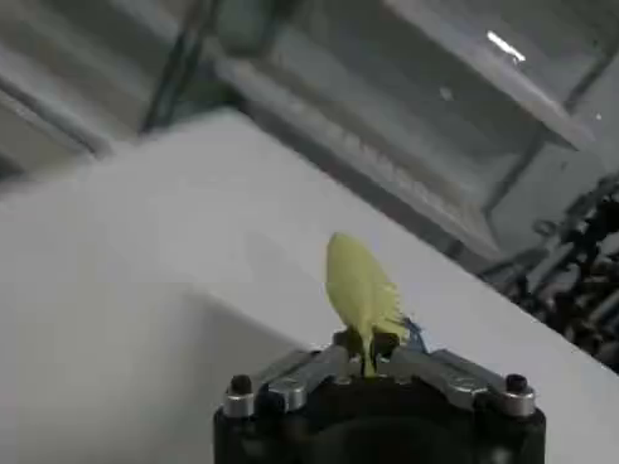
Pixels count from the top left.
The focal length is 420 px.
In this image, the depth of pixel (109, 138) is roughly 1219 mm.
Comparing pixel (324, 226) with pixel (465, 134), the object at greater depth is pixel (465, 134).
Pixel (470, 299) appears at a camera distance of 579 mm.
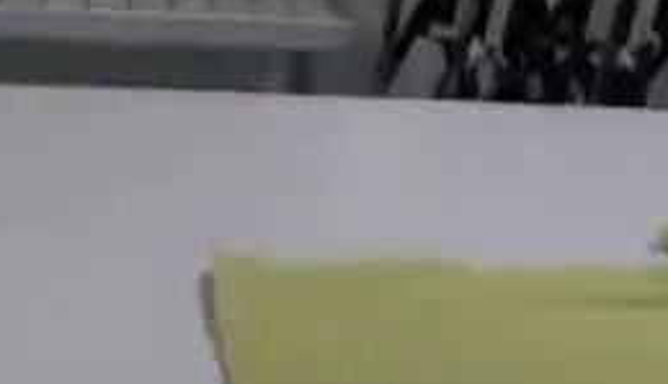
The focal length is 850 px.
In this image, the depth of pixel (473, 372) is roughly 406 mm.
Comparing pixel (388, 248) with pixel (68, 279), the object at greater depth is pixel (388, 248).
Pixel (496, 155) appears at a camera distance of 660 mm.
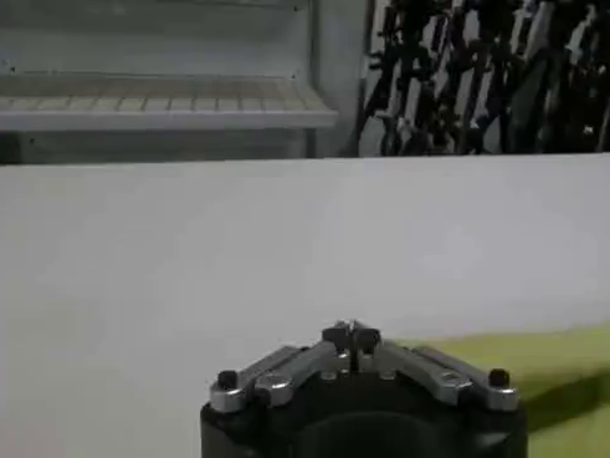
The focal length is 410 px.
In this image, the depth of pixel (354, 140) is roughly 980 mm.
Pixel (144, 132) appears at a camera distance of 1294 mm.
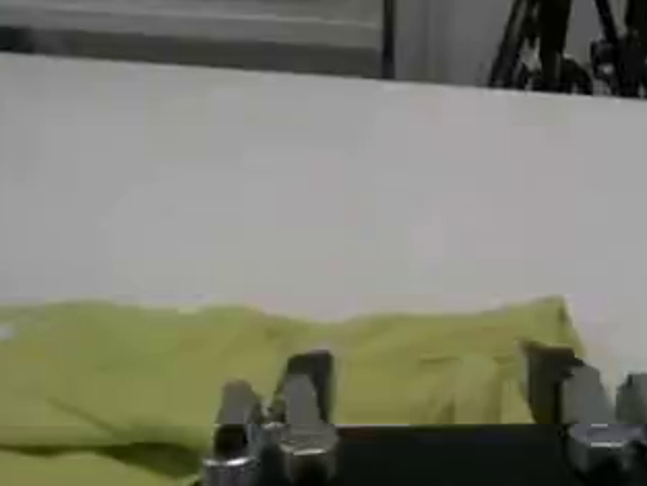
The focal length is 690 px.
In this image, the depth of pixel (151, 160) is roughly 493 mm.
Pixel (63, 480) appears at a camera distance of 256 mm.
